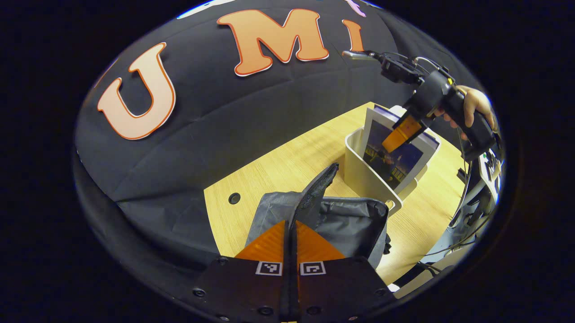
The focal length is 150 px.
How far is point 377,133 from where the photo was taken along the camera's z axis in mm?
258

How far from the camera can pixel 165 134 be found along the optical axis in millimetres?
307

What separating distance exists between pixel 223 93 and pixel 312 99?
36.1 centimetres

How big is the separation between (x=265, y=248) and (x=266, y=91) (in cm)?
46.9

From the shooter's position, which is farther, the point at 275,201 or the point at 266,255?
the point at 275,201

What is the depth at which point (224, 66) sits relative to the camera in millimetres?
273

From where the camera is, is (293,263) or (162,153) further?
(162,153)

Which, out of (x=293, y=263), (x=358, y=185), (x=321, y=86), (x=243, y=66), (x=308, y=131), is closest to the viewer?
(x=293, y=263)

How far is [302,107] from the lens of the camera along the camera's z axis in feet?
1.788

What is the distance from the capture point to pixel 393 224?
0.309 m

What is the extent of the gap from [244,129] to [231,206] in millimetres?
327

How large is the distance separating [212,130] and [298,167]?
348 mm

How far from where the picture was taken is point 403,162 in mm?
227

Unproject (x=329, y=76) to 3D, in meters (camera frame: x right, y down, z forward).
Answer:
(0.186, -0.425, 0.485)

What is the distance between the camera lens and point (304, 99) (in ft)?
1.694

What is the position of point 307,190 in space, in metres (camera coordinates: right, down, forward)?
(0.023, 0.033, 0.154)

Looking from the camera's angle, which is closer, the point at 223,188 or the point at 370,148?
the point at 370,148

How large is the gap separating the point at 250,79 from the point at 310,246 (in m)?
0.455

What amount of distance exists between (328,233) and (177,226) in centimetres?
71.3

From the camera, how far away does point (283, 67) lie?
1.196 feet

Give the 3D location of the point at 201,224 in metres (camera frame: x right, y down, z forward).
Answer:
(-0.424, 0.347, 0.571)

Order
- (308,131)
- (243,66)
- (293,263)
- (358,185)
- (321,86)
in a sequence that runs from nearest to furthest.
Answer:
(293,263) → (243,66) → (358,185) → (321,86) → (308,131)

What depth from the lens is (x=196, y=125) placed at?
1.170ft
